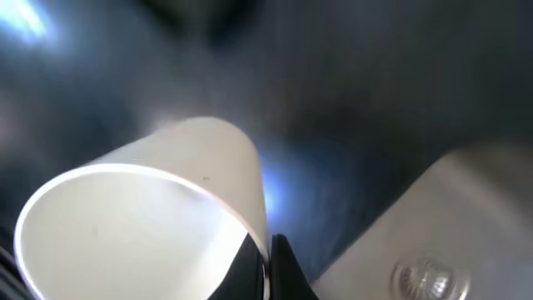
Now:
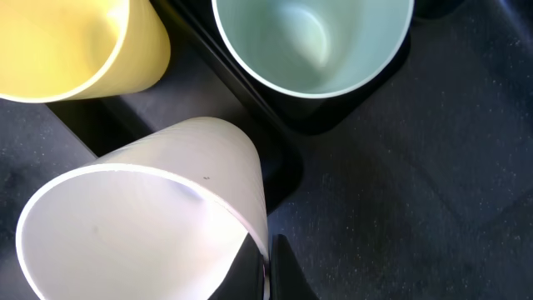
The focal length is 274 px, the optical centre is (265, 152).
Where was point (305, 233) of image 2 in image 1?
[266, 53]
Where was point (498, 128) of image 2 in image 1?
out of view
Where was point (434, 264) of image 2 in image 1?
[381, 64]
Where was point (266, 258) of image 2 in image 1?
on the gripper
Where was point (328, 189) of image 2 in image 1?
[277, 13]
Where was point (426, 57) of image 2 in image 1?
out of view
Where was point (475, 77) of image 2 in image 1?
out of view
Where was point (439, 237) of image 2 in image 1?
[380, 39]
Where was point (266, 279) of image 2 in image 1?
on the gripper
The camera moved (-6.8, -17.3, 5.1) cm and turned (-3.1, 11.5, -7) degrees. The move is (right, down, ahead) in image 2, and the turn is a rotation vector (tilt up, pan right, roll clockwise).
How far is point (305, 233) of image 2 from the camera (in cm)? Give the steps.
Match in image 1: (266, 53)
Lens distortion: small
With the camera's turn undone = (266, 53) rotated by (3.1, -11.5, 7) degrees = (223, 32)
Shift in y = 32 - 233 = -201 px
Pixels from centre = 32 - 152 = -120 px
Depth = (focal length * move down - pixels from centre * move ahead) / shift = (274 * (-17.3) - (-120) * 5.1) / (-201) = (-4740.2 - (-612)) / (-201) = -4128.2 / (-201) = 20.5 cm
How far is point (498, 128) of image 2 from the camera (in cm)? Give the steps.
Match in image 1: out of view, so can't triangulate
Depth by eye: about 19.9 cm
